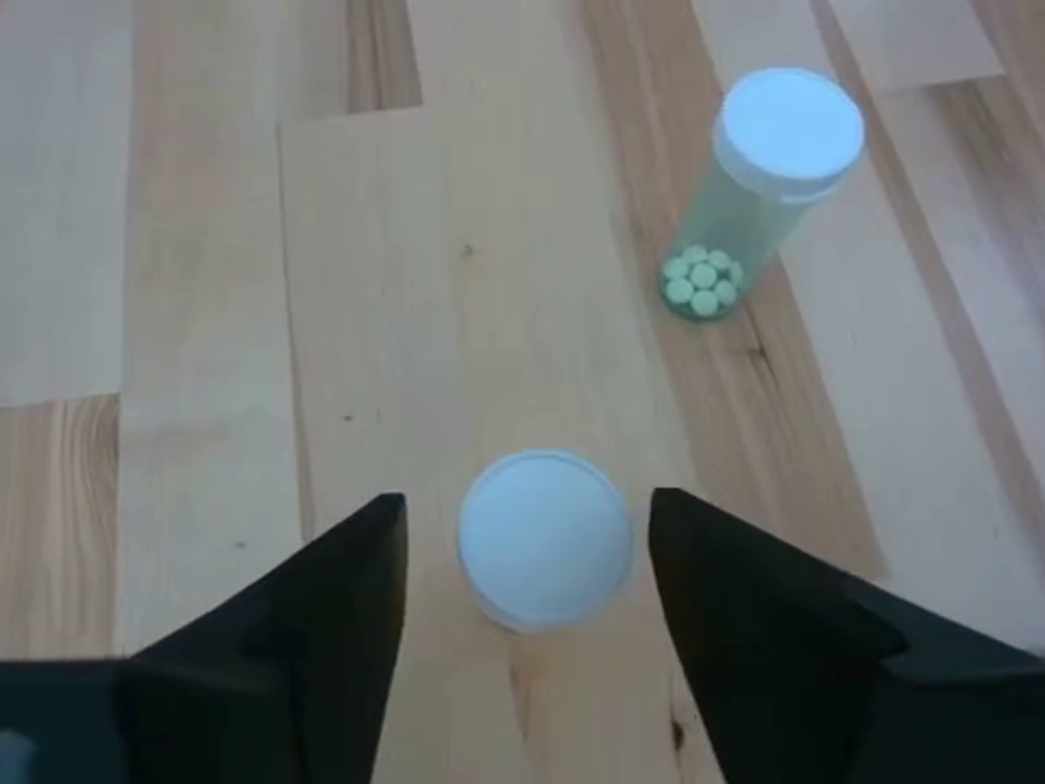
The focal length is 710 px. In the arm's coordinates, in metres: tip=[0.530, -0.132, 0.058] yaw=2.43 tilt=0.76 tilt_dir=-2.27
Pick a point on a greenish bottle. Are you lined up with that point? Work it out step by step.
Greenish bottle: at (763, 177)
Going straight down, the gripper lands at: (524, 522)
Error right in the image: about 0.046 m
Error up in the image: about 0.063 m
Image right, in the arm's axes = (cos(yaw), sin(yaw)) = (cos(2.43), sin(2.43)) = (-0.757, 0.653)
Image up, in the arm's axes = (-sin(yaw), cos(yaw)) = (-0.653, -0.757)
Move = error right * image right + error up * image up = 0.046 * (-0.757, 0.653) + 0.063 * (-0.653, -0.757) = (-0.076, -0.018) m
Goal = tip + move = (0.530, -0.132) + (-0.076, -0.018) = (0.454, -0.150) m
Length of the move = sqrt((-0.076)^2 + (-0.018)^2) = 0.078 m
Lined up (within 0.02 m)? 0.078 >= 0.02, so no
